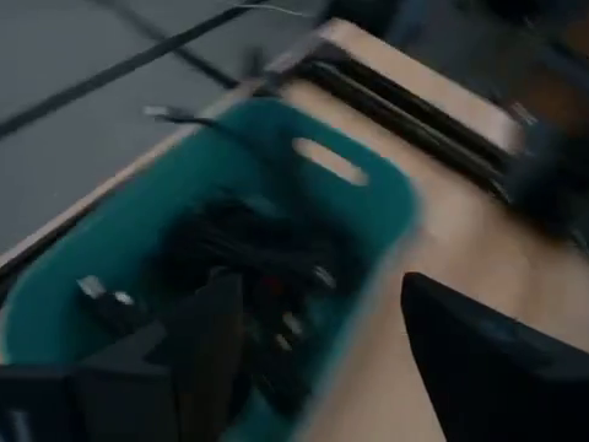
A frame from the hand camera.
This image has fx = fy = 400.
So how far away from us is point 127,90 in this picture (centimetres)? -> Looks like 165.4 cm.
Depth reading at point 265,73 (centimetres)? -> About 51.2 cm.
How far is point 187,424 away from point 265,73 (centimetres)? -> Somewhere around 50.1 cm.
Estimate how far from the lens point 405,343 is. Answer in centimetres. -> Depth: 36.7 cm.
Measure how far point 335,424 and point 587,157 are from each other. Answer in centimetres. -> Roughly 38.4 cm in a straight line.
